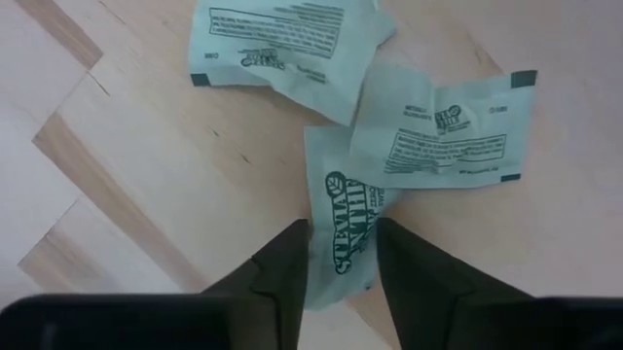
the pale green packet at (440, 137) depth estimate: 9.4 cm.
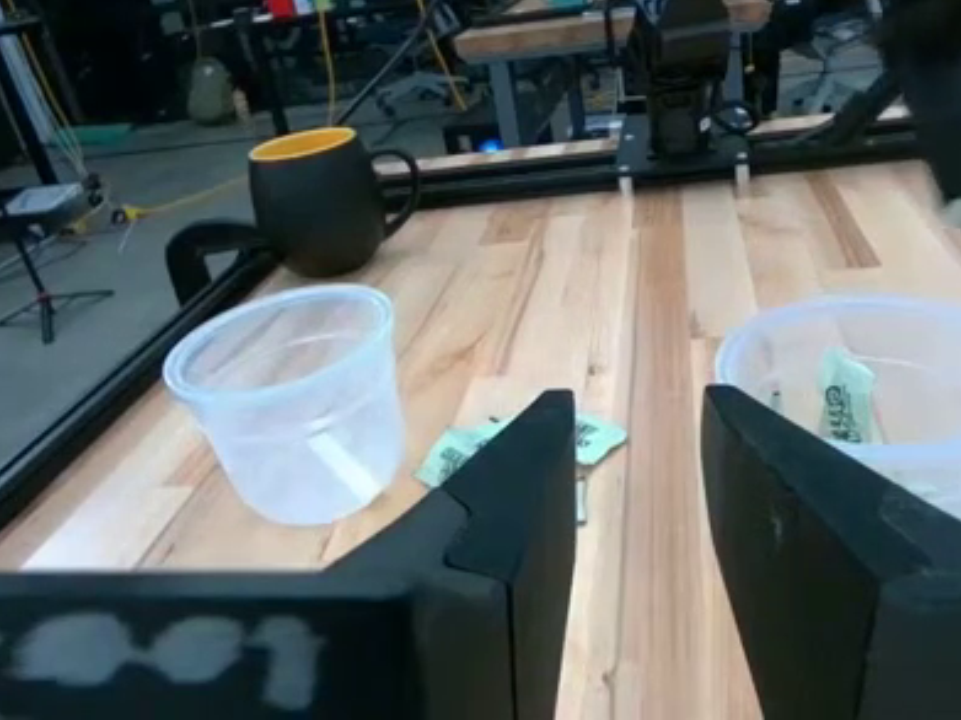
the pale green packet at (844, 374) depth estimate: 28.5 cm.
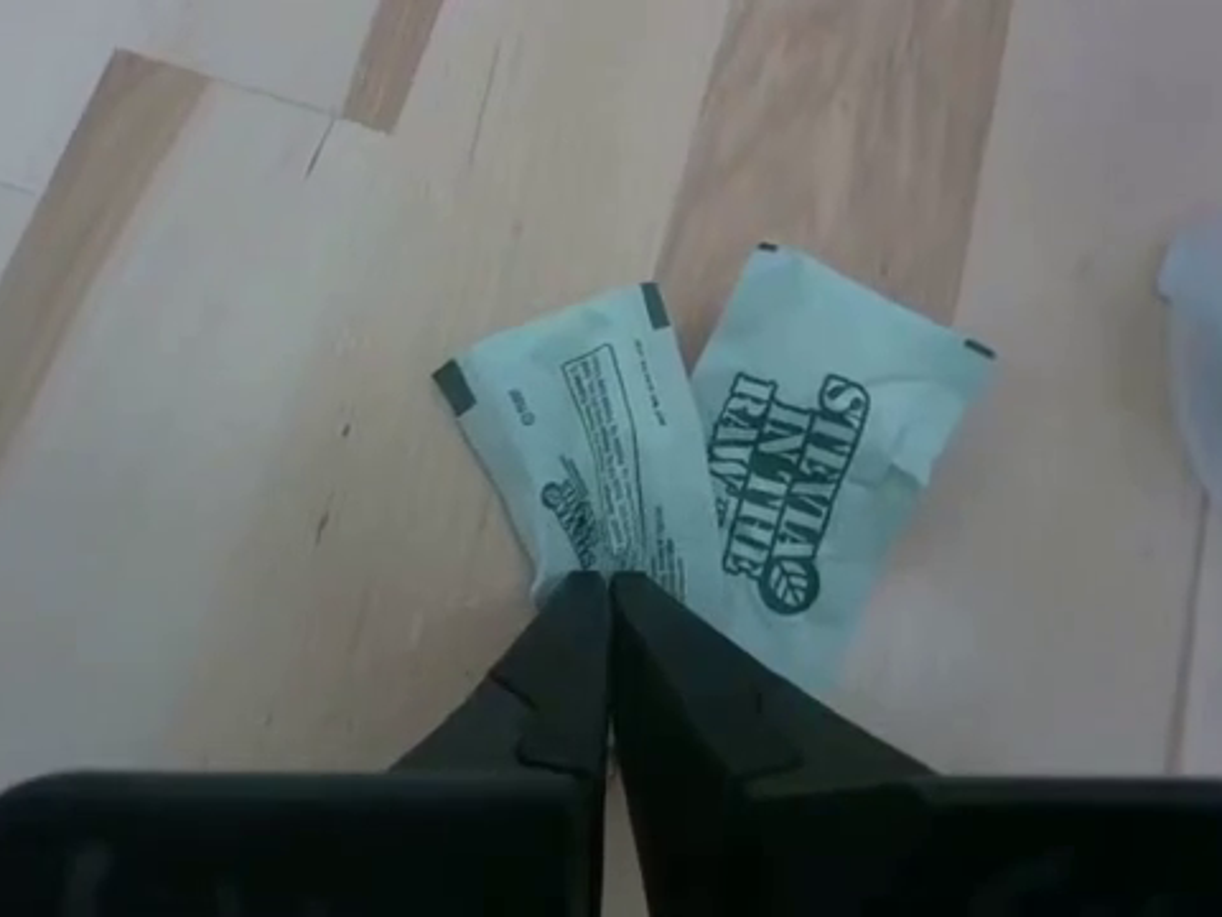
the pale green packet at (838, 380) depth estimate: 11.3 cm.
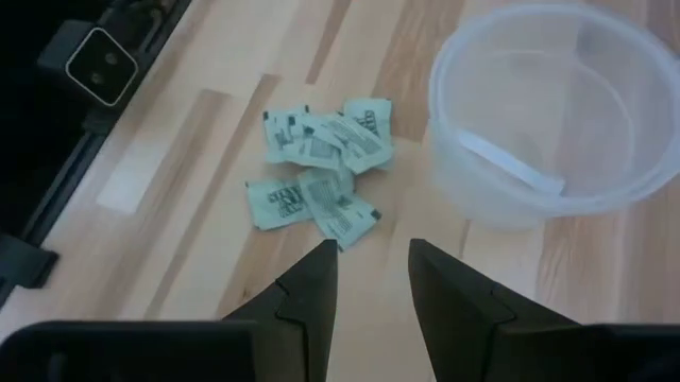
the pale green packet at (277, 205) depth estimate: 23.0 cm.
